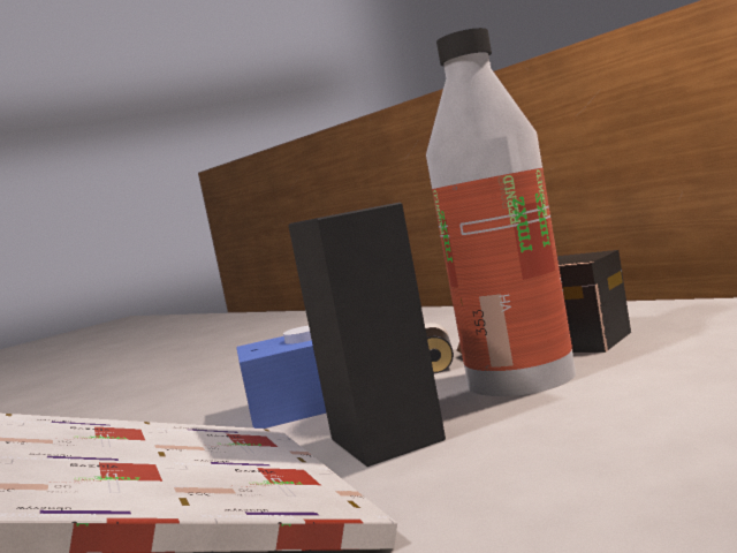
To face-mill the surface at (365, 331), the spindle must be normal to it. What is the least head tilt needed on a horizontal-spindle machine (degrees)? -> approx. 0°
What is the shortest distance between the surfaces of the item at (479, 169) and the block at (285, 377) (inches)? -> approx. 2.8 in
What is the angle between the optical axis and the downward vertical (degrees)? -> approx. 84°
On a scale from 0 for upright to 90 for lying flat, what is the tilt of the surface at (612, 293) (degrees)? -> approx. 0°
